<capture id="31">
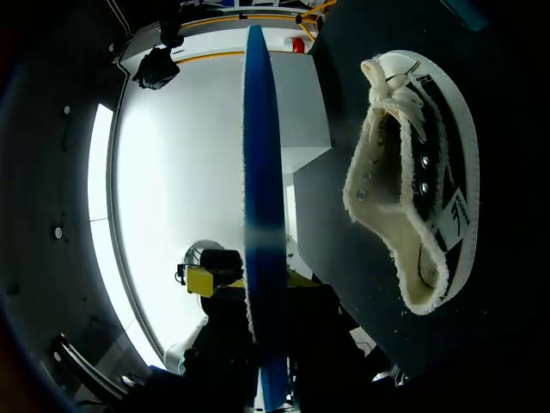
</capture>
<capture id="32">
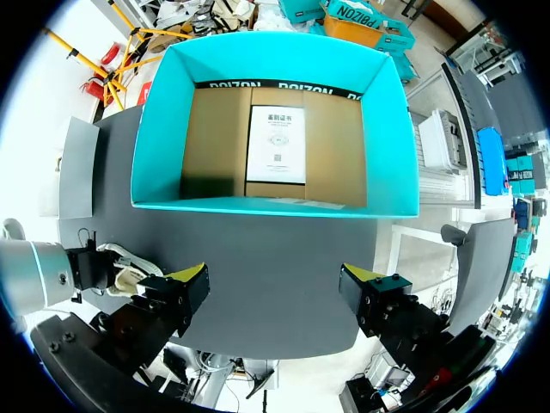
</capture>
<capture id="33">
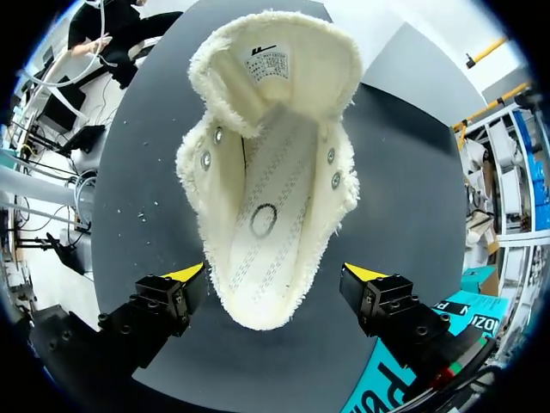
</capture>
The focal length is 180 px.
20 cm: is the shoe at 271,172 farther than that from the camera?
nope
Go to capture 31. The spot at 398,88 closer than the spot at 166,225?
yep
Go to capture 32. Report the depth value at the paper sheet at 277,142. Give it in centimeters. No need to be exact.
35 cm
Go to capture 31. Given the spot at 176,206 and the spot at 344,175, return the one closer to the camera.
the spot at 344,175
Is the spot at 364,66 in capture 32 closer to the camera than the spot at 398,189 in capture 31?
nope
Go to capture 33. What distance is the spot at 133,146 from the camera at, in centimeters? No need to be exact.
17 cm
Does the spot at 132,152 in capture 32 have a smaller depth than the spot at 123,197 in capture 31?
yep
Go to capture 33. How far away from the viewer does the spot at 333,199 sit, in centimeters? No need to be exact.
9 cm
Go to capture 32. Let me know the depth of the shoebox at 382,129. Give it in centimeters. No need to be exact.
27 cm
